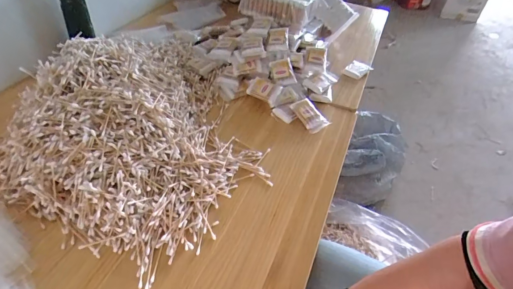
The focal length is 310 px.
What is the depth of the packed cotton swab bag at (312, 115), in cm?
78.3
